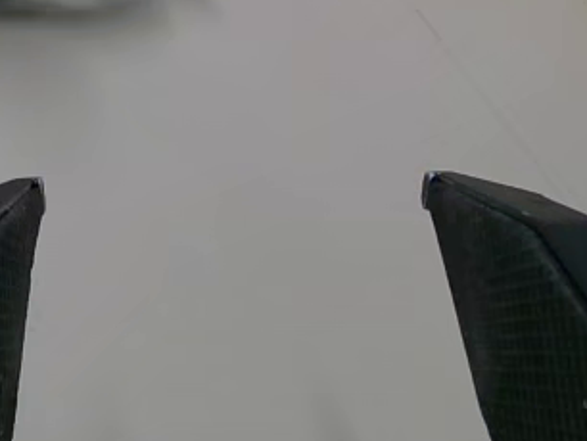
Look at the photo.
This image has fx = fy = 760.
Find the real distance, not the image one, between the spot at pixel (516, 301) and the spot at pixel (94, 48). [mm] About 262 millimetres.
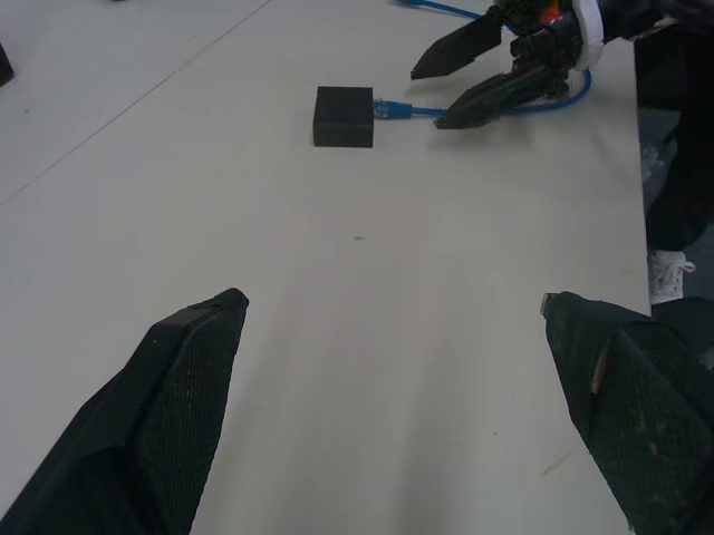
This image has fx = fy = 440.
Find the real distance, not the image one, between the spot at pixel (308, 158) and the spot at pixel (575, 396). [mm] About 272 millimetres.
